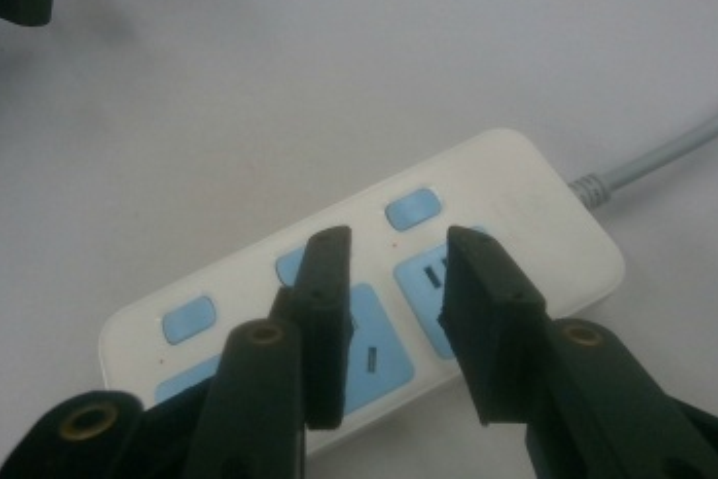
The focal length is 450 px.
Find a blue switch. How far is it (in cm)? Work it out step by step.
Pixel: (416, 206)
Opposite edges: (389, 221), (436, 197)
Size in the image = sqrt((436 - 389)**2 + (221 - 197)**2) = 53 px
Actual size ~ 1.9 cm
Distance from the camera = focal length * actual size / size in the image = 450 * 1.9 / 53 = 16.1 cm
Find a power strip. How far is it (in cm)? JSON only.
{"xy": [488, 186], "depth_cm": 15.6}
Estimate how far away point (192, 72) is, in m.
0.236
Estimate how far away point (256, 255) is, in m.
0.155
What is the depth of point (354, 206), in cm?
15.9
